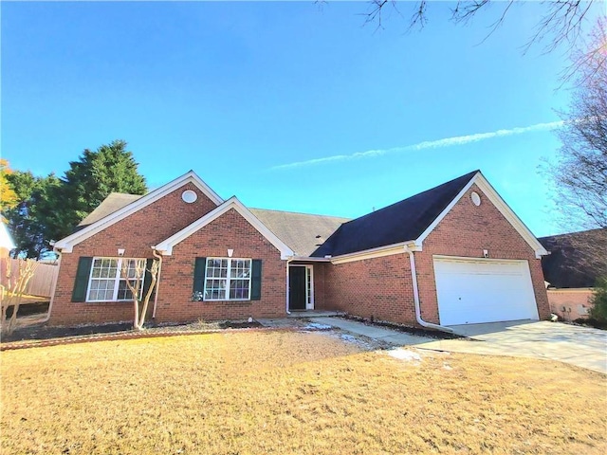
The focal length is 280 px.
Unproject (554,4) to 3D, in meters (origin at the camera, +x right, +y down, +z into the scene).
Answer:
(2.60, -2.31, 2.90)

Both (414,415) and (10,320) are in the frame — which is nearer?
(414,415)

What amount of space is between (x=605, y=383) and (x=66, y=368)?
9936mm

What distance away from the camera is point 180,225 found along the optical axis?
12.9 m

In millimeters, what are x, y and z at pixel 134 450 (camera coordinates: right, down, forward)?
(-1717, 2265, 2844)

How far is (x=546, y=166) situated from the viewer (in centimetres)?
1352

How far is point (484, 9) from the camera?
300cm

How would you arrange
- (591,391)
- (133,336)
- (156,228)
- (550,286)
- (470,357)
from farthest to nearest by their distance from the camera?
(550,286)
(156,228)
(133,336)
(470,357)
(591,391)

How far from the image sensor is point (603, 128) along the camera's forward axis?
35.7 feet

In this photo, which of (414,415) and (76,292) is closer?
(414,415)

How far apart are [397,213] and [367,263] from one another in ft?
11.2

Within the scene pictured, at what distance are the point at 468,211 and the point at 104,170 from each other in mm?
33097

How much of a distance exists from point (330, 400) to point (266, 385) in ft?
3.58

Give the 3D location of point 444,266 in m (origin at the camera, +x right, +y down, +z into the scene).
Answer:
(5.60, 1.57, 11.16)

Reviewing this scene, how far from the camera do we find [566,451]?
3115 mm

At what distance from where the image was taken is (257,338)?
25.4 feet

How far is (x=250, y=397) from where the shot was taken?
410 cm

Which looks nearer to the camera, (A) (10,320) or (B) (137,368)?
(B) (137,368)

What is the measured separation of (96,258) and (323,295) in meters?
10.6

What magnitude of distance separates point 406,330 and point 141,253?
10747mm

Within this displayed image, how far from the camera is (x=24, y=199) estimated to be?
108 feet

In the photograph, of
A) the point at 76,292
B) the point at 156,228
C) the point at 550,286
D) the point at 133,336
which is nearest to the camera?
the point at 133,336

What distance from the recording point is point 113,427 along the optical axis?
327 centimetres
